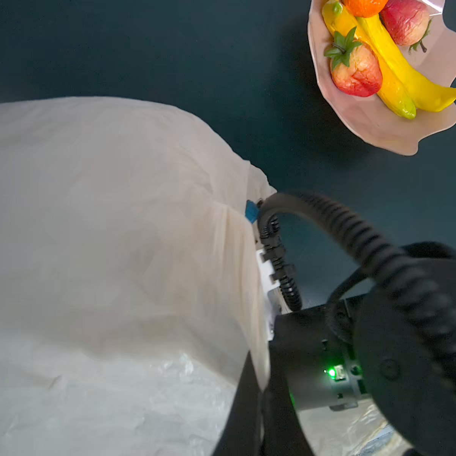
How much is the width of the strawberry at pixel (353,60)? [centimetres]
approx. 5.7 cm
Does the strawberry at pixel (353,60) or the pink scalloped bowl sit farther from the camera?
the pink scalloped bowl
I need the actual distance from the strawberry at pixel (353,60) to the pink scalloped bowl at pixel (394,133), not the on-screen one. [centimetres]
approx. 10.9 cm
